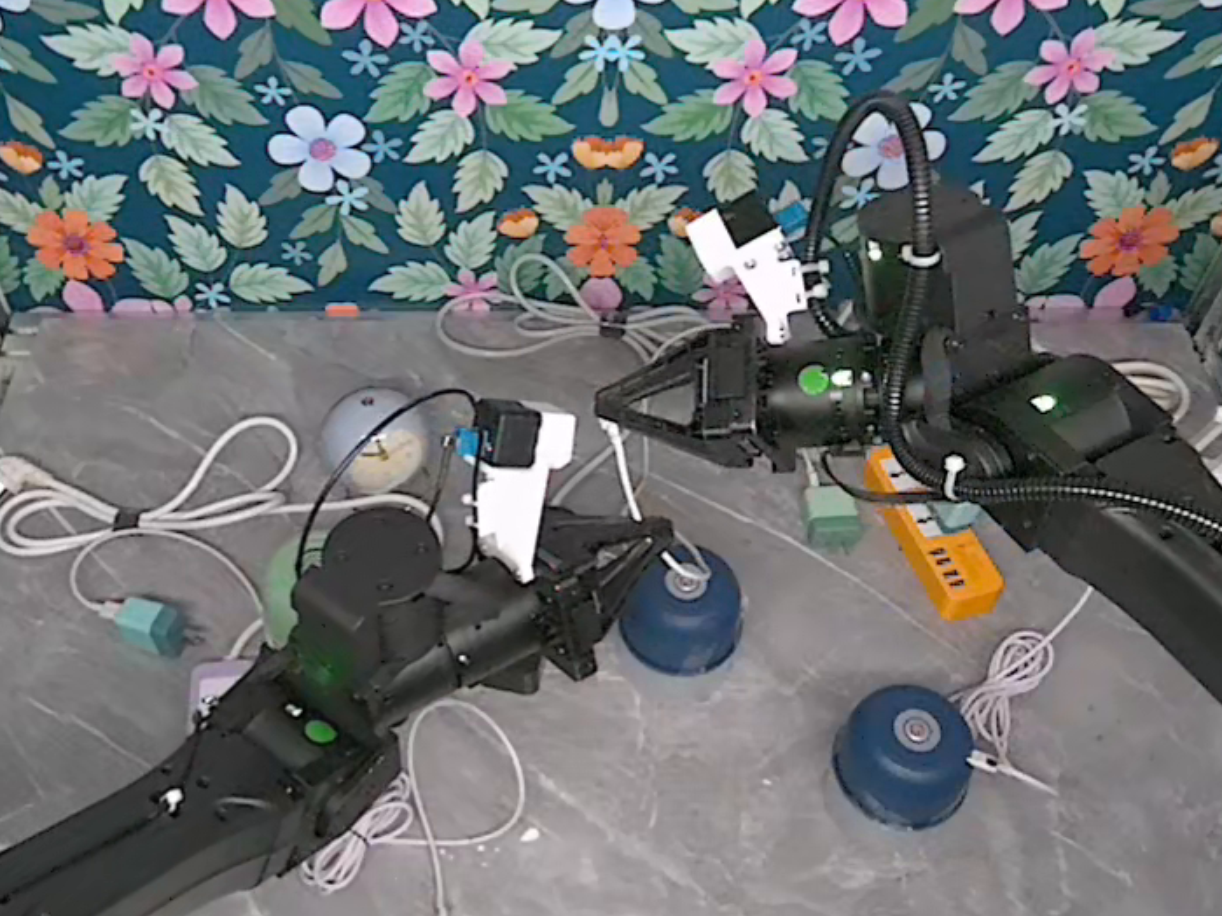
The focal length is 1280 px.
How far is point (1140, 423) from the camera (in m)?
0.567
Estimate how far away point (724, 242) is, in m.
0.698
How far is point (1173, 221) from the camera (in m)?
1.189
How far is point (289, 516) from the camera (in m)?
1.085
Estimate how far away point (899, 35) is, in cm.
104.0
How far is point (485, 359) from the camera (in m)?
1.207
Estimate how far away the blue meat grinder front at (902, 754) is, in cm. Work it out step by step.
Endpoints: (902, 680), (902, 827)
True size ≈ 9.5 cm
Size in pixels = 827 - 680 = 147 px
Distance from the camera = focal length × true size / size in pixels = 1280 × 9.5 / 147 = 82.7 cm
